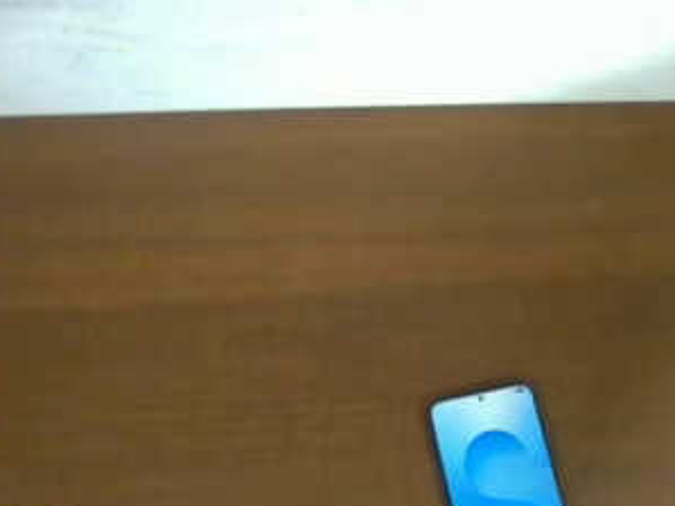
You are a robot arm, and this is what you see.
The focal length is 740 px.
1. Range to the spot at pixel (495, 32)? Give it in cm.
Roughly 51.1 cm.
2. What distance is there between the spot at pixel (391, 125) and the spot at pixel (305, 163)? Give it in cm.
Roughly 7.4 cm.
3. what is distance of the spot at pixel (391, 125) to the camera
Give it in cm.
Roughly 58.1 cm.
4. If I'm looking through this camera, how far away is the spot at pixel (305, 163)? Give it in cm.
Roughly 56.7 cm.
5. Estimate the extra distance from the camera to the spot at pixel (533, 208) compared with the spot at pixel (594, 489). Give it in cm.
Roughly 8.1 cm.
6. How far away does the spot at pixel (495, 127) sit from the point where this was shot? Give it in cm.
Roughly 58.2 cm.
